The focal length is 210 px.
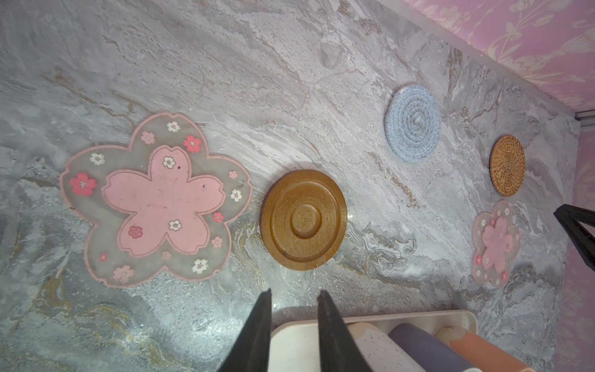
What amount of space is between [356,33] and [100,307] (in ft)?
1.285

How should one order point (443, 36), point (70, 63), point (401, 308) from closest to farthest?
point (70, 63) → point (401, 308) → point (443, 36)

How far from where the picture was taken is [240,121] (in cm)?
22.3

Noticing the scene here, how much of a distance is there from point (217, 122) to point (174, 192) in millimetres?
77

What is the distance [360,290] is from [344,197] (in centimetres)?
12.8

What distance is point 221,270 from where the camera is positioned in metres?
0.221

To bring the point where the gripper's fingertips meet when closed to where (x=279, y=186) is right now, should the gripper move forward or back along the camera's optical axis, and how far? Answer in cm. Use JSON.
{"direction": "forward", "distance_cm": 13.6}

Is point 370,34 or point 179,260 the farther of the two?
point 370,34

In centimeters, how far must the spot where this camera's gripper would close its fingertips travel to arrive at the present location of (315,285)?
18.3

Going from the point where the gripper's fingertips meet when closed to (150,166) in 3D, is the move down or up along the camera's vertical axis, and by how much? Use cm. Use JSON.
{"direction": "up", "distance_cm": 6.5}

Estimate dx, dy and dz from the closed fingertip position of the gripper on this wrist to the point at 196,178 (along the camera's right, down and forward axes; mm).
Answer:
(-98, -55, 114)

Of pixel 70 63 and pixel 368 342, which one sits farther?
pixel 368 342

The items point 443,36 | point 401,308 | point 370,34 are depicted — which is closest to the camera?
point 370,34

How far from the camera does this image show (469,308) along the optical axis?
373mm

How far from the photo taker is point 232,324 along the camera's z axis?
0.226 meters

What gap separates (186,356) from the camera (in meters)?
0.211

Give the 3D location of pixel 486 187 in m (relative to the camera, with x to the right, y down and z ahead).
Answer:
(0.351, 0.008, 0.382)

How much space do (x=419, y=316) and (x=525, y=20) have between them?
1.474 ft

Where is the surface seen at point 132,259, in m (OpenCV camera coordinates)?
(-0.148, 0.066, 0.190)

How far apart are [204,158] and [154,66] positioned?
0.292ft

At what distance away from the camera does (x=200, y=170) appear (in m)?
0.209

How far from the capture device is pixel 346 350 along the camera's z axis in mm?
61

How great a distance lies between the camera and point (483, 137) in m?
0.375

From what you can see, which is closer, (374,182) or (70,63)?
(70,63)

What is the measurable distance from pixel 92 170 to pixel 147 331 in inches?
5.79

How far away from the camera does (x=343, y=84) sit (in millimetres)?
268

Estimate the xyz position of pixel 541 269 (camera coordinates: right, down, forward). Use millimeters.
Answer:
(543, 179, 460)
